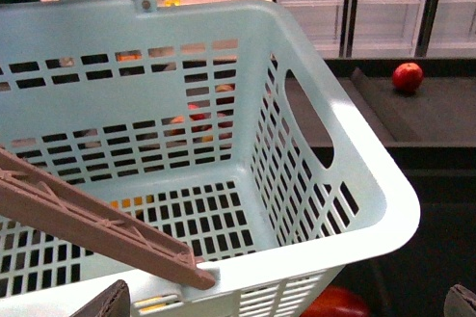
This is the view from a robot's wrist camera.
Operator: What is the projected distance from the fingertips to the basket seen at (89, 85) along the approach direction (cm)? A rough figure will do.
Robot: Estimated 30 centimetres.
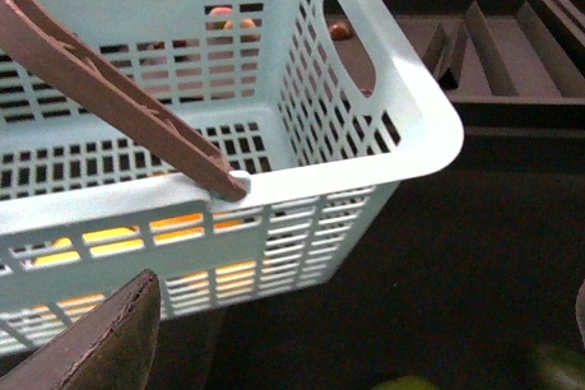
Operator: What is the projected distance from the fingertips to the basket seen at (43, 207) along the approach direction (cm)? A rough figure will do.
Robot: Estimated 8 centimetres.
